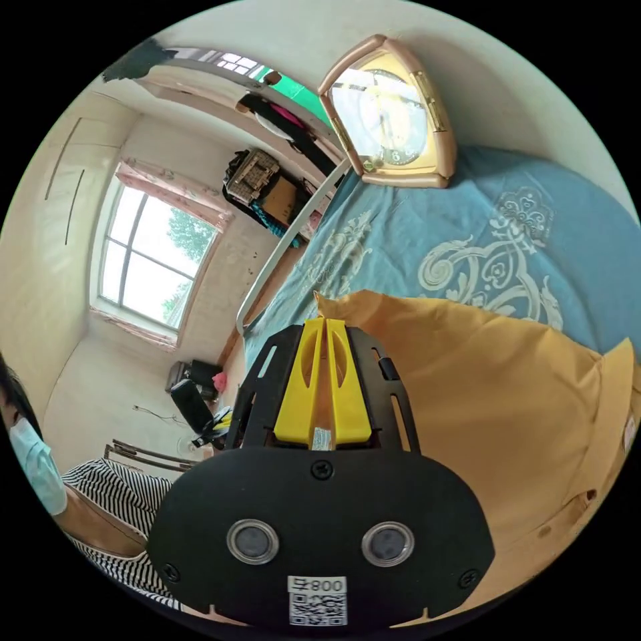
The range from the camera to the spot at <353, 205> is 55.5 centimetres.
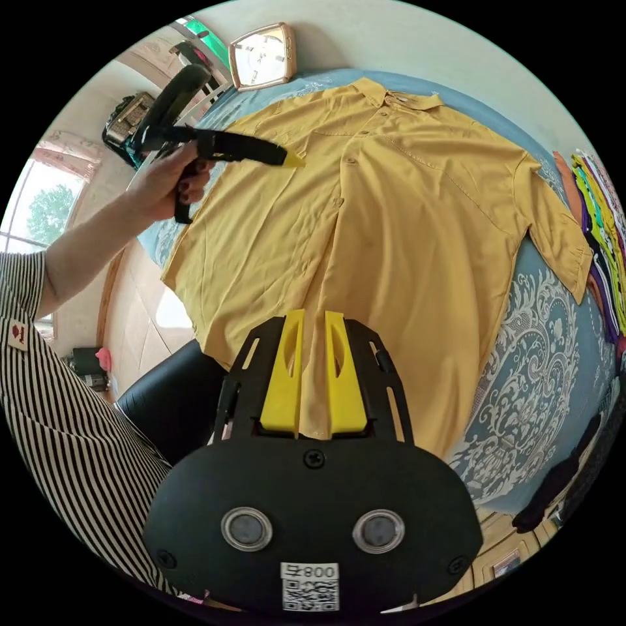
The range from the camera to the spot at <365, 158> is 25.1 centimetres.
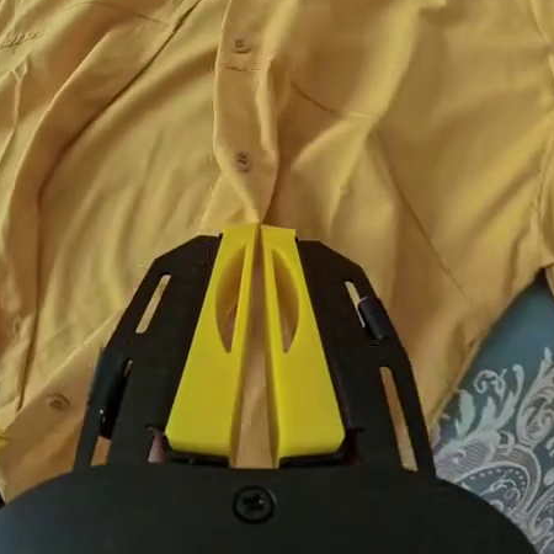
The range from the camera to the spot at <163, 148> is 24.7 centimetres.
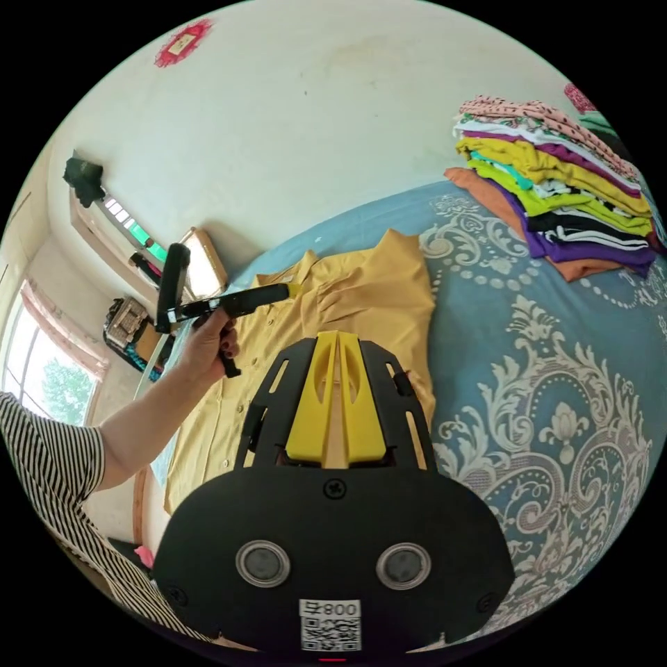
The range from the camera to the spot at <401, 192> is 51.6 centimetres.
